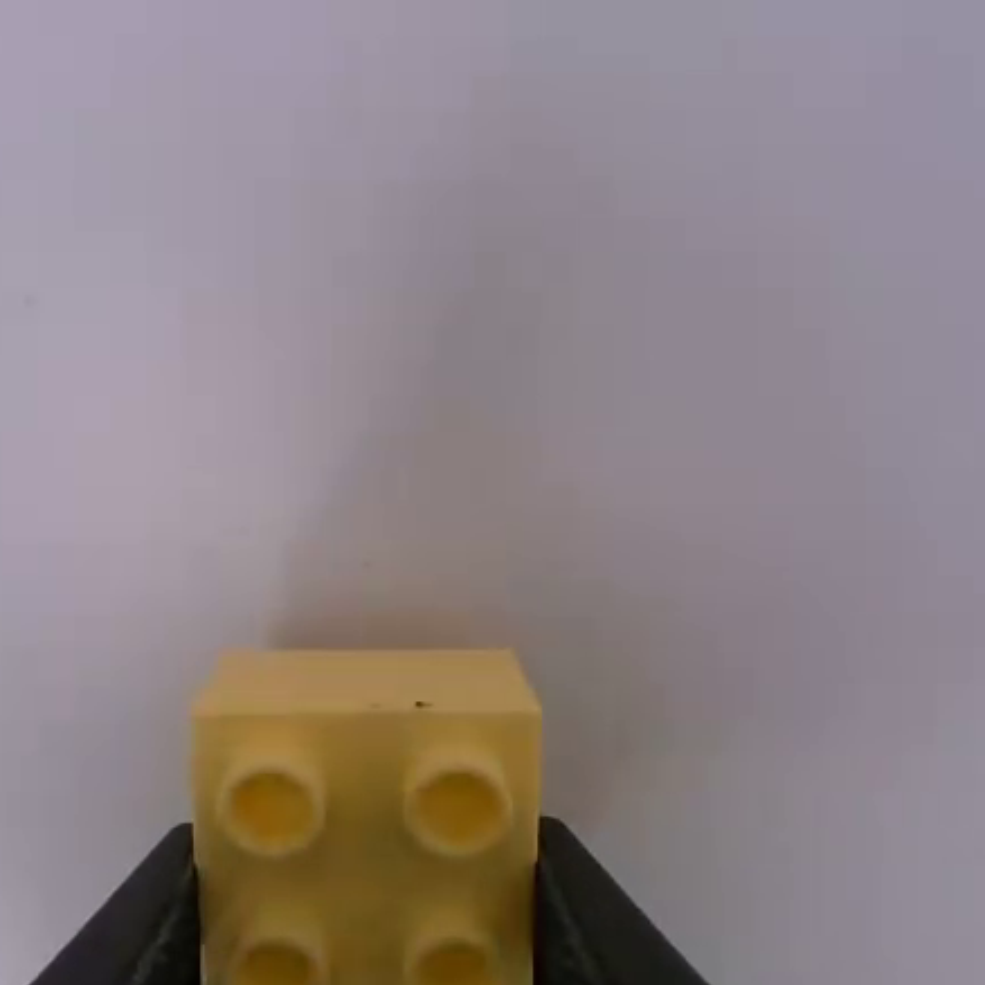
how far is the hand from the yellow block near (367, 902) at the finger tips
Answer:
1.4 centimetres
